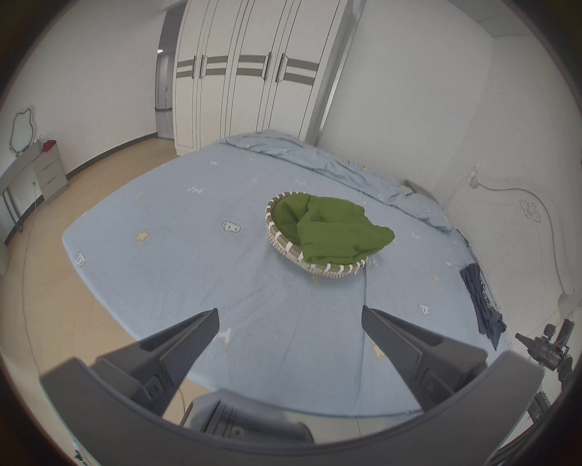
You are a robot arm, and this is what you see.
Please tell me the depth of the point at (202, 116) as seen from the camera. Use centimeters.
126.5cm
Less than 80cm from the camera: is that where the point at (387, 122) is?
No
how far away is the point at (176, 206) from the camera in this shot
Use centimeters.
40.5cm
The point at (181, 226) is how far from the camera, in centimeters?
36.0cm
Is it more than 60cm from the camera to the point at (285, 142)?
Yes
